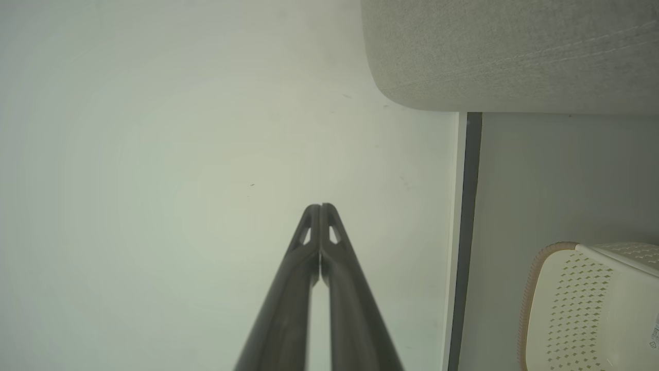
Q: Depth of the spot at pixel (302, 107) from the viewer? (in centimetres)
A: It's roughly 56.5 cm from the lens.
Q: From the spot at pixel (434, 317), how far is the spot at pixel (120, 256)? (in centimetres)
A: Roughly 91.6 cm in a straight line.
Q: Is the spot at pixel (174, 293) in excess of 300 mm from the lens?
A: Yes.
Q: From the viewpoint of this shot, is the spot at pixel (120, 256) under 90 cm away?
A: Yes.
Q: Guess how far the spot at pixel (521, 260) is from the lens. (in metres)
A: Looks like 0.560 m.
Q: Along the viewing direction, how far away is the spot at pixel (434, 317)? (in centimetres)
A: Its depth is about 80.7 cm.
